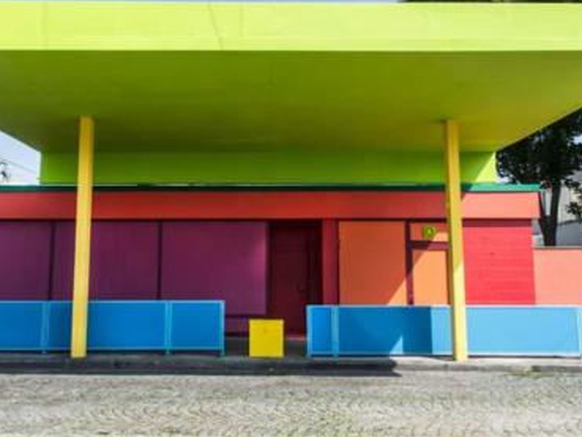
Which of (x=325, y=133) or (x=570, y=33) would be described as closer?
(x=570, y=33)

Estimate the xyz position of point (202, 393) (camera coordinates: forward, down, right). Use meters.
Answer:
(9.69, 2.39, -1.21)

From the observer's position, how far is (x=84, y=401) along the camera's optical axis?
8906 mm

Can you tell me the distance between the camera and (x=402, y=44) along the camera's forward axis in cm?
964

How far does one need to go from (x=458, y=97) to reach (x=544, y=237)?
670 inches

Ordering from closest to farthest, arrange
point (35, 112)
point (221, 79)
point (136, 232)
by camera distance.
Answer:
point (221, 79), point (35, 112), point (136, 232)

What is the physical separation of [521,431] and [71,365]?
759 centimetres

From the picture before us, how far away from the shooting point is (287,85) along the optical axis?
11.2 m

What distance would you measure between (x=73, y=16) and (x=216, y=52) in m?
2.02

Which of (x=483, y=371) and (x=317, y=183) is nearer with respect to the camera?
(x=483, y=371)

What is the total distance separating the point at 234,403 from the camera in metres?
9.02

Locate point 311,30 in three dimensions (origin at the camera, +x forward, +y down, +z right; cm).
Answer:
(960, -259, 28)

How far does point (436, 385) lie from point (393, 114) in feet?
16.8

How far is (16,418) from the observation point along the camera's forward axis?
7816mm

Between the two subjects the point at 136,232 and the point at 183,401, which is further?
the point at 136,232

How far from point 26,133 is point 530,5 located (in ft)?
33.4

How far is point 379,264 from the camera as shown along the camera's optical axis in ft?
53.6

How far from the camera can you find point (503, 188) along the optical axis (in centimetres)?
1651

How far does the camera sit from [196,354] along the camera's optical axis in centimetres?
1293

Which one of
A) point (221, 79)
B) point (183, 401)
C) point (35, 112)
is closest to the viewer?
point (183, 401)

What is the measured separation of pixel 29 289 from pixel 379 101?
30.5ft

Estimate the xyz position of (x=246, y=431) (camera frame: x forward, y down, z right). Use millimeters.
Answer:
(7373, 2200, -462)

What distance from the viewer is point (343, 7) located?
31.7ft
